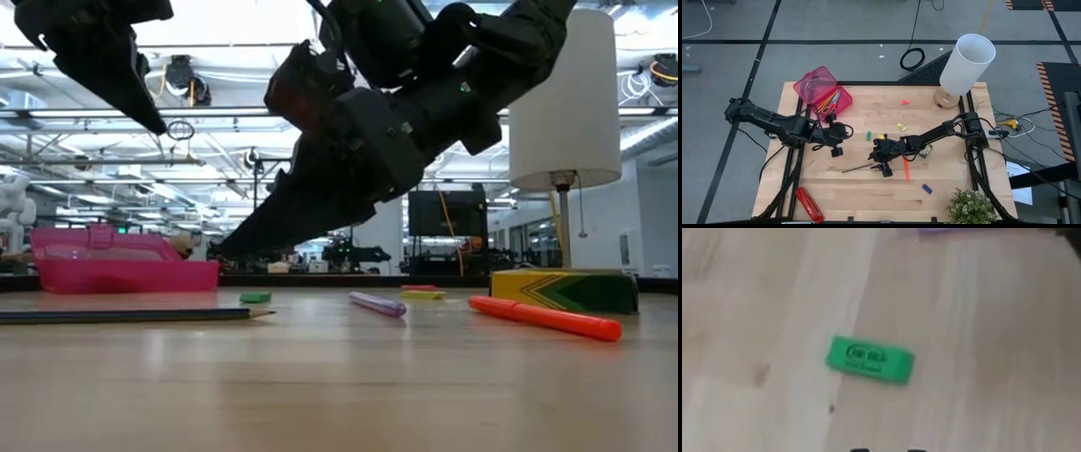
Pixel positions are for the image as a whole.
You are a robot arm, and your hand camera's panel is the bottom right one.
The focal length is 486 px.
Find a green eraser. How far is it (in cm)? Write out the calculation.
Position in the image: (872, 360)
Endpoints: (828, 352), (911, 368)
Size in pixels = √((911 − 828)² + (368 − 352)²) = 85 px
Real size ≈ 4.9 cm
Depth = focal length × real size / size in pixels = 486 × 4.9 / 85 = 28.0 cm
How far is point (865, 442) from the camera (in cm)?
27.2
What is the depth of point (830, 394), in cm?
28.5
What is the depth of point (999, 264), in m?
0.29
